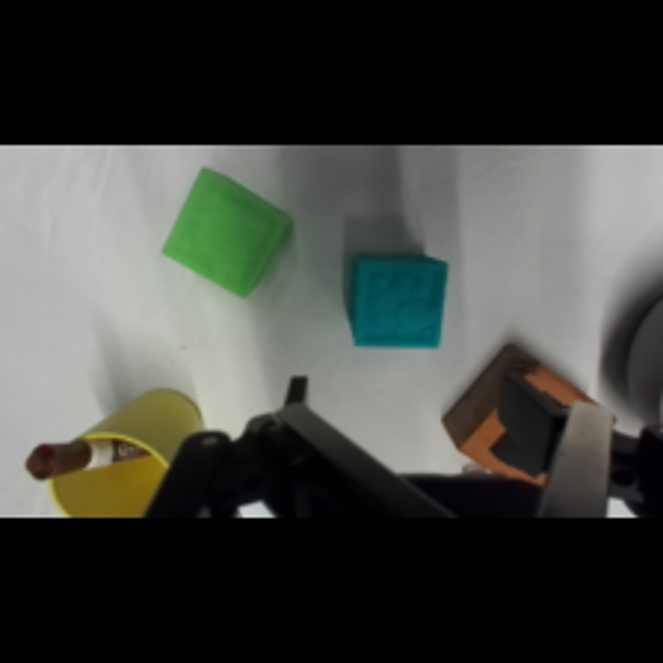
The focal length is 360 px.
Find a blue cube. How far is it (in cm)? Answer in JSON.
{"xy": [398, 303], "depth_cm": 22.6}
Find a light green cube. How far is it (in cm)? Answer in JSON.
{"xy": [229, 235], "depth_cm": 21.0}
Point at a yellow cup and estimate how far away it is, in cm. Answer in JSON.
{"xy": [158, 421], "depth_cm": 24.4}
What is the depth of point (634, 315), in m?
0.28
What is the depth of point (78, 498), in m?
0.24
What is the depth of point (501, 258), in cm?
26.8
